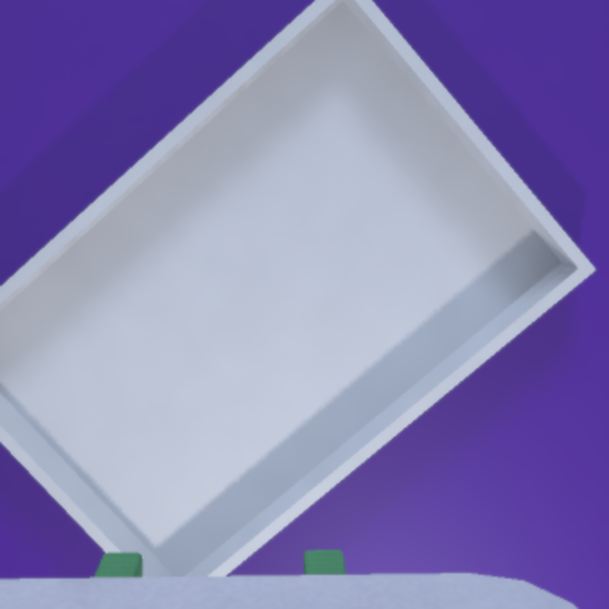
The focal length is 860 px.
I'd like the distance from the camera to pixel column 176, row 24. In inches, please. 17.2 inches
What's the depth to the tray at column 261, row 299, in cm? 45.8 centimeters
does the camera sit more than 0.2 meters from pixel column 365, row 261 Yes
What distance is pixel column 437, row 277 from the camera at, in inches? 18.0 inches
